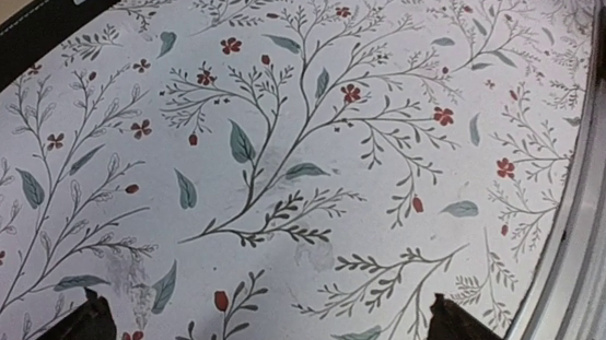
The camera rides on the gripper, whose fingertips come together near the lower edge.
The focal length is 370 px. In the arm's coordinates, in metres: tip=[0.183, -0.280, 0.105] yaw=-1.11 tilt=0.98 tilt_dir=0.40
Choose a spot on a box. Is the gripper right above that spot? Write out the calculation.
Box: pixel (7, 38)
Going straight down, the gripper lands at: (253, 331)
Gap right in the image ≈ -0.186 m
Gap up in the image ≈ 0.169 m
Image right, in the arm's axes = (cos(yaw), sin(yaw)) = (cos(-1.11), sin(-1.11)) = (0.445, -0.896)
Image up, in the arm's axes = (-sin(yaw), cos(yaw)) = (0.896, 0.445)
Move = gap right × image right + gap up × image up = -0.186 × (0.445, -0.896) + 0.169 × (0.896, 0.445) = (0.069, 0.242) m
New position = tip + move = (0.183, -0.280) + (0.069, 0.242) = (0.252, -0.038) m
Distance to move = √(0.069² + 0.242²) = 0.252 m
Lined up (within 0.02 m)? 0.252 ≥ 0.02, so no
